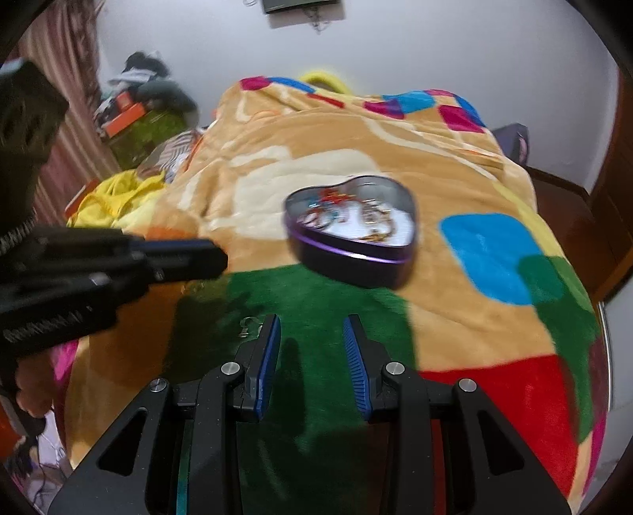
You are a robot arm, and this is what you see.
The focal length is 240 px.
Which is at less depth: the spot at (243, 408) or the spot at (274, 91)?
The spot at (243, 408) is in front.
Depth estimate for the spot at (510, 331), please. Give it in centimeters.
I'd estimate 10.8 cm.
What depth does the camera see the spot at (178, 388) at in centimeters?
Close to 6.6 cm.
For this image, determine the depth of the spot at (249, 196). Give it in centimeters.
Its depth is about 25.2 cm.
Estimate the extra distance from the camera to the spot at (187, 161) compared with the spot at (382, 306). Give it in centimeters.
Around 41.5 cm, I think.
How much is the distance from the spot at (382, 306) to the spot at (187, 161) in centimeters?
Best guess: 62.9 cm.
Roughly how far is the spot at (510, 331) from the spot at (274, 91) in the actual scene in centimeters?
Just about 67.4 cm.
